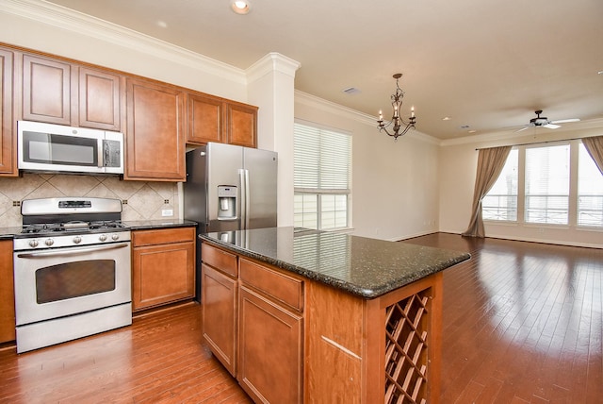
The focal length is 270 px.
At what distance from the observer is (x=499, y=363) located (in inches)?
78.7

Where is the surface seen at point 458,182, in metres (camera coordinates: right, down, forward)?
(4.79, -0.59, 8.27)

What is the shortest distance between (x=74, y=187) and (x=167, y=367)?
6.76 feet

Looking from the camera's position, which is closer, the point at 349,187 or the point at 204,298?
the point at 204,298

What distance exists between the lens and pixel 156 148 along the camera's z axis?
9.61ft

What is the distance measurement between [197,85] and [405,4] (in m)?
2.53

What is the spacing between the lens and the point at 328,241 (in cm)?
183

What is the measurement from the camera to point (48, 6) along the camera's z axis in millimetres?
2520

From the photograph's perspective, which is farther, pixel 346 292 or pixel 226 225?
pixel 226 225

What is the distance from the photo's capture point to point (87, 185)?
2.82 meters

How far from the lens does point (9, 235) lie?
81.0 inches

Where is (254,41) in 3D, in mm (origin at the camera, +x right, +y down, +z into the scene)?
(-533, -1837, 3098)

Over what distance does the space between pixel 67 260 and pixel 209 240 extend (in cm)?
133

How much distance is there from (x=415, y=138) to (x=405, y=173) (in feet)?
3.66

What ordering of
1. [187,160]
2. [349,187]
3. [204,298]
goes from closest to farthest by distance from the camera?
[204,298] → [187,160] → [349,187]

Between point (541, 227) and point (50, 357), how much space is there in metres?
9.36

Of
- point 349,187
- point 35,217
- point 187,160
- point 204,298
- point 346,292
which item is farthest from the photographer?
point 349,187

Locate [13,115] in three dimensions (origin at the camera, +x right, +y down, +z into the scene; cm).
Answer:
(-239, -72, 225)

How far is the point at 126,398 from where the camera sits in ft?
5.39

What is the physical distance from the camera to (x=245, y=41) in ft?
10.2

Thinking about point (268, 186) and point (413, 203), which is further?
point (413, 203)

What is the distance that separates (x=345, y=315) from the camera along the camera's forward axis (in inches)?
40.3

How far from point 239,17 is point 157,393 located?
3196mm
